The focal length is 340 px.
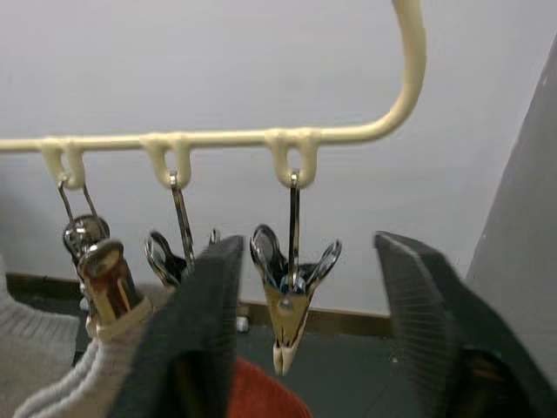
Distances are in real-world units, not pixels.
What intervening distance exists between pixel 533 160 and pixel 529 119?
3.10 inches

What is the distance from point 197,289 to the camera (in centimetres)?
7.2

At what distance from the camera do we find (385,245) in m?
0.100

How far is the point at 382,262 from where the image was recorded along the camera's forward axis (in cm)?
10.3

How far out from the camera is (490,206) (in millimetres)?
808

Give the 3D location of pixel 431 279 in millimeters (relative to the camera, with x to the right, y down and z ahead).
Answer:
(33, 15, 73)

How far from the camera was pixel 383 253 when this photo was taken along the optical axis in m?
0.102

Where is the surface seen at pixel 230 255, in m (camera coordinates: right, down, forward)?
(-0.012, 0.012, 0.085)

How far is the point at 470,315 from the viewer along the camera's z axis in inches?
2.57

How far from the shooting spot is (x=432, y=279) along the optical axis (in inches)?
2.86

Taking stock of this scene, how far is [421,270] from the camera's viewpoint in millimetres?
76

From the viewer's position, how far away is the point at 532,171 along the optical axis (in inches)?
25.59

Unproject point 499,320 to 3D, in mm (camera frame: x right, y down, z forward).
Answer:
(43, 22, 65)
